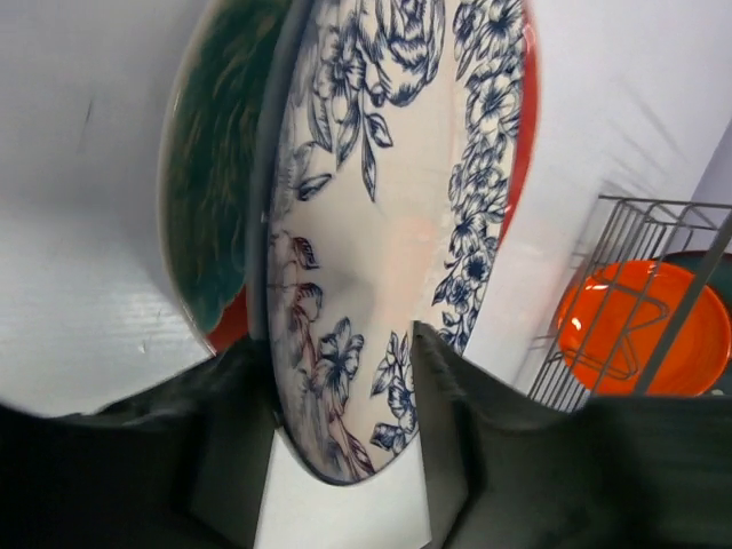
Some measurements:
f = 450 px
1. so is the orange plate @ (698, 357) left of the tool tip or what
(A) Yes (B) No
B
2. How deep is the orange plate @ (698, 357) relative to the fingertips, in the gripper's pointing direction?
(A) 5 cm (B) 13 cm (C) 8 cm
B
